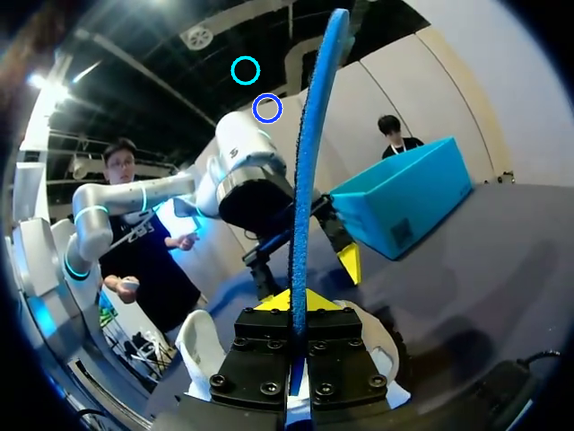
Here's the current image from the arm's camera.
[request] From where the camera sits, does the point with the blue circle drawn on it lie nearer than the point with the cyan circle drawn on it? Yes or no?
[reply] yes
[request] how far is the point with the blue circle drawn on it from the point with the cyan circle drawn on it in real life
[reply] About 11.3 ft, straight-line.
